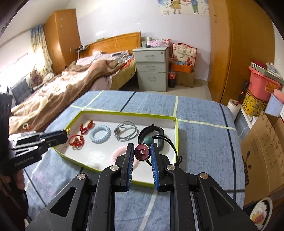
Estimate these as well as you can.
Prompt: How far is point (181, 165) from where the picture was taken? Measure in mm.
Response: 181 millimeters.

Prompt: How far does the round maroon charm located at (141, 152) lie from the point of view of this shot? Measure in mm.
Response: 111 millimeters.

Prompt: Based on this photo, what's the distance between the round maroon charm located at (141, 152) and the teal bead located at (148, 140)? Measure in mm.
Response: 20 millimeters.

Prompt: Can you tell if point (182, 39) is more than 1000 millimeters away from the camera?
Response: Yes.

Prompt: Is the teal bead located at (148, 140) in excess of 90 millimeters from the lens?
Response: Yes.

